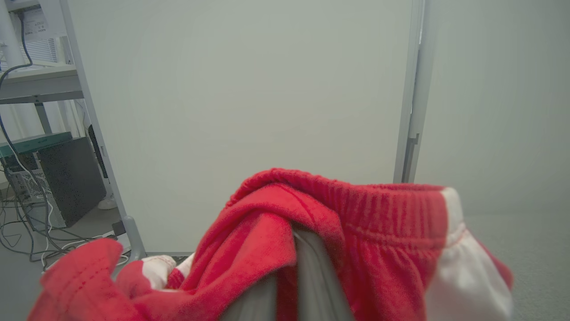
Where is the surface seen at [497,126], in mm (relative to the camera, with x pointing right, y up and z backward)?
(648, 160, -642)

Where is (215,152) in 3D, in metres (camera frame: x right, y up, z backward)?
(-0.226, 0.086, -0.715)

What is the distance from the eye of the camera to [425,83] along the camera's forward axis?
2.050 feet

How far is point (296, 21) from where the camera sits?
0.579 metres

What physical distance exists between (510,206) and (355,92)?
0.676 m

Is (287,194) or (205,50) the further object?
(205,50)

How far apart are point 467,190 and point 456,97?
317 millimetres

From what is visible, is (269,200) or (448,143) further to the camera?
(448,143)

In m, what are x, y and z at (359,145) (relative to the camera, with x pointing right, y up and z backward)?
(0.235, 0.107, -0.694)

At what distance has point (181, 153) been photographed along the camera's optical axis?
0.719m

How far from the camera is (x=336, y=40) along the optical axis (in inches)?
23.39

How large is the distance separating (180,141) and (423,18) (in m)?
0.782

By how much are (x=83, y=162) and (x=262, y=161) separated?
152.8cm

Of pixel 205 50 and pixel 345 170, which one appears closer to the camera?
pixel 205 50

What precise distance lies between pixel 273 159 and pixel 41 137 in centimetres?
137.9

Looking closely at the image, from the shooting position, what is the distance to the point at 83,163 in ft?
4.861

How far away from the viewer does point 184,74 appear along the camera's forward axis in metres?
0.635

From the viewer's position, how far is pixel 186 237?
837 millimetres

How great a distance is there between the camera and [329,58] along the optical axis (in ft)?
2.004

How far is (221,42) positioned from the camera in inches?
23.71

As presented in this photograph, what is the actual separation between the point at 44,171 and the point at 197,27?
1243 millimetres
